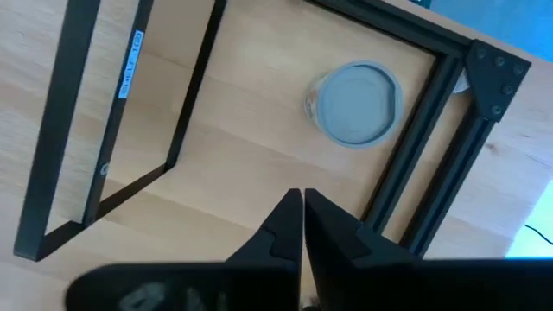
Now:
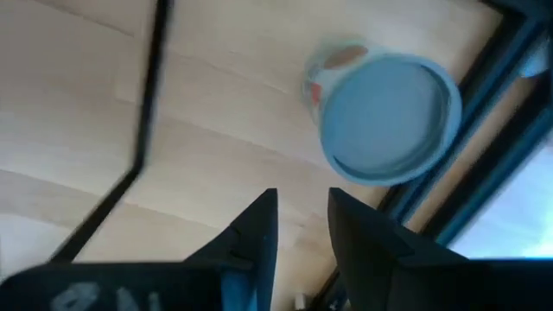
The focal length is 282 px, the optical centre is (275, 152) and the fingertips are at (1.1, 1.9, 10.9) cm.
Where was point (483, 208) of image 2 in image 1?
[448, 204]
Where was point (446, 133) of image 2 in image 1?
[397, 113]
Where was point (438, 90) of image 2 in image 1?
[388, 86]
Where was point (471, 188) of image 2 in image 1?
[437, 185]
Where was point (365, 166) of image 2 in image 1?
[353, 138]
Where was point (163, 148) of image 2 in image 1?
[195, 147]
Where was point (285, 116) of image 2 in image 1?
[292, 125]
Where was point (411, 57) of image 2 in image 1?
[368, 62]
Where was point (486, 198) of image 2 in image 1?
[449, 195]
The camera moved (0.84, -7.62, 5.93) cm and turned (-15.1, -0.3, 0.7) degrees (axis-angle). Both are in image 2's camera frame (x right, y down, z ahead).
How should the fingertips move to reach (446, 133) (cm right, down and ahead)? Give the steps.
Match in image 1: (397, 113)
Lens distortion: small
With the camera's turn undone = (397, 113) rotated by (15.1, 0.3, -0.7) degrees = (407, 31)
Disparity in y = 31 − 133 = -102 px
Pixels from centre = 31 − 152 = -121 px
Depth = (focal length × move down − pixels from centre × move ahead) / disparity = (282 × (-7.62) − (-121) × 5.93) / (-102) = (-2148.84 − (-717.53)) / (-102) = -1431.31 / (-102) = 14.0 cm
Right of the camera = (x − centre x) × depth / focal length = (446 − 275) × 14.0 / 282 = 8.5 cm
Down from the camera = (y − centre y) × depth / focal length = (133 − 152) × 14.0 / 282 = -0.9 cm
From the fingertips = (right, down, depth) − fingertips = (8.5, -0.9, 14.0) − (1.1, 1.9, 10.9) = (7.4, -2.8, 3.1) cm
Is that point where the fingertips would close? no
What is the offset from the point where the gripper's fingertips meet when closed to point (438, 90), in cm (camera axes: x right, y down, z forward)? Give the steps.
Match in image 1: (388, 86)
Lens distortion: small
With the camera's turn undone = (388, 86) rotated by (15.1, 0.3, -0.7) degrees = (400, -2)
Disparity in y = -2 − 90 = -92 px
Pixels from centre = -2 − 152 = -154 px
Depth = (focal length × move down − pixels from centre × move ahead) / disparity = (282 × (-7.62) − (-154) × 5.93) / (-92) = (-2148.84 − (-913.22)) / (-92) = -1235.62 / (-92) = 13.4 cm
Right of the camera = (x − centre x) × depth / focal length = (438 − 275) × 13.4 / 282 = 7.7 cm
Down from the camera = (y − centre y) × depth / focal length = (90 − 152) × 13.4 / 282 = -2.9 cm
From the fingertips = (right, down, depth) − fingertips = (7.7, -2.9, 13.4) − (1.1, 1.9, 10.9) = (6.6, -4.8, 2.5) cm
Is that point where the fingertips would close? no
